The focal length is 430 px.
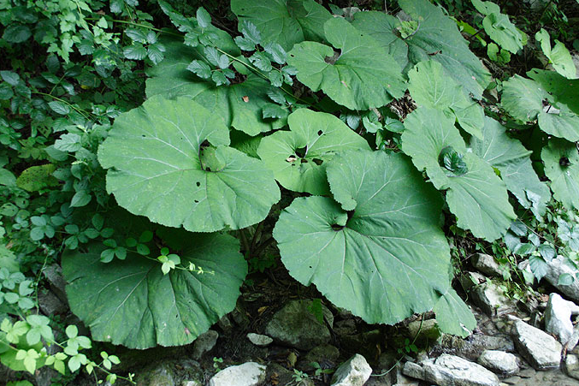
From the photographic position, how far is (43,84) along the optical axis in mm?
1988

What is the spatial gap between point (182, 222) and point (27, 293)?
68cm

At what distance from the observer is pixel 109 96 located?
2.18 metres

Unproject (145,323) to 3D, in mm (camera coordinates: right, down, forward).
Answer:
(-600, 545, 1780)

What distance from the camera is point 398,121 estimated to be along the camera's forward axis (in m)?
2.47

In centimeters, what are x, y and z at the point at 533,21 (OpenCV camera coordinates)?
(248, -174, 434)

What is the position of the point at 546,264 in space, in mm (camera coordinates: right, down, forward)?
(1522, 423, 2576)

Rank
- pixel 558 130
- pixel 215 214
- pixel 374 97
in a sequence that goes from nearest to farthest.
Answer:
pixel 215 214
pixel 374 97
pixel 558 130

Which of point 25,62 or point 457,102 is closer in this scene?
point 25,62

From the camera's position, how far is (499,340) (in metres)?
2.29

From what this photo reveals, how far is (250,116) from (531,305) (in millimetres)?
1941

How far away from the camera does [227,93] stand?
7.41 ft

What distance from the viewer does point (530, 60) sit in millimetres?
4044

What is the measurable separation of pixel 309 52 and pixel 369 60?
1.23 ft

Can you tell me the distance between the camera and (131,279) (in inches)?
72.9

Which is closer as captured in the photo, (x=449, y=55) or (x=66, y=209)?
(x=66, y=209)

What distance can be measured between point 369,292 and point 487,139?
1.57 meters

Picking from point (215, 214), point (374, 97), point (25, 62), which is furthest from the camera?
point (374, 97)

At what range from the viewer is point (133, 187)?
169 centimetres

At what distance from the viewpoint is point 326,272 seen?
1822 mm

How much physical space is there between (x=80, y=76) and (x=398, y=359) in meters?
2.08

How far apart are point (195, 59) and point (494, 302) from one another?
7.12 ft
